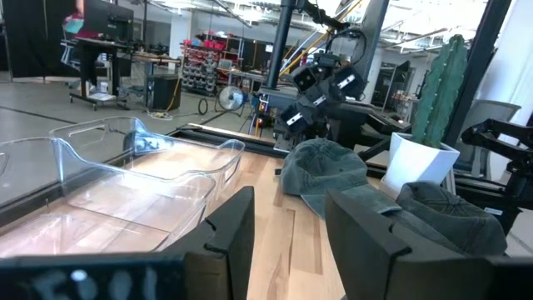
Distance the end effector must still advance to come level with the hat at column 325, row 166? Use a full sentence.
The along-axis distance from the fingertips to the hat at column 325, row 166 works out to 393 millimeters.
How far across, left or right, is the hat at column 325, row 166 from the jaws? Use a full sentence.
The side offset from the fingertips to the hat at column 325, row 166 works out to 99 millimeters to the right.
